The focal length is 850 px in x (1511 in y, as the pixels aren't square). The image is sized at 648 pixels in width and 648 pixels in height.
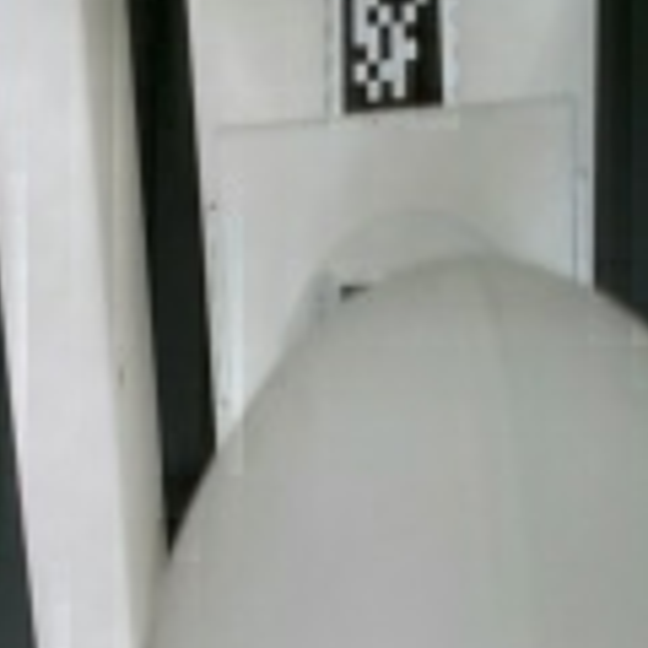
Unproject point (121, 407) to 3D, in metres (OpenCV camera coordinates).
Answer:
(-0.042, 0.010, 0.181)

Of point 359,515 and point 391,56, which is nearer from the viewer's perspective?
point 359,515

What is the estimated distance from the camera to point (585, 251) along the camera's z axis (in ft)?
0.61

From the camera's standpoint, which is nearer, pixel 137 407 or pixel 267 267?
pixel 267 267

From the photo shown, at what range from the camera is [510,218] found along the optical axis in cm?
13.2

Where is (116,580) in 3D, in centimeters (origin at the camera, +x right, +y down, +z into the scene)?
(-4.4, 3.1, 18.3)

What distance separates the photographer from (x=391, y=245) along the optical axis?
128mm

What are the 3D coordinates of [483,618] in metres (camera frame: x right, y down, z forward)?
(0.010, 0.010, 0.053)

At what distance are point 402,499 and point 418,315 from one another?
10 millimetres

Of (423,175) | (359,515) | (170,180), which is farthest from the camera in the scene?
(170,180)

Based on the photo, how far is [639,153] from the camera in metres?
0.19

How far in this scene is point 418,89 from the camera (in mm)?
174

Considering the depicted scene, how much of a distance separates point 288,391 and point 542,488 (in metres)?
0.02

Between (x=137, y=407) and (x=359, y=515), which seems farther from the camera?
(x=137, y=407)

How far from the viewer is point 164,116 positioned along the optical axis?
0.647 ft

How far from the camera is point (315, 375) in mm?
65

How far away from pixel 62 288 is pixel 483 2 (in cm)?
9.1

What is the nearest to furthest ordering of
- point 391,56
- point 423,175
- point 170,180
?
point 423,175 < point 391,56 < point 170,180

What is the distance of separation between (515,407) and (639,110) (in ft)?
0.48

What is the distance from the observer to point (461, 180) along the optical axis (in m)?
0.13

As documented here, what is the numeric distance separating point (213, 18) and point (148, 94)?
2.1 cm

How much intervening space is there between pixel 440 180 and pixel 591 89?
66 millimetres

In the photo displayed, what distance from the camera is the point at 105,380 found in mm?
177
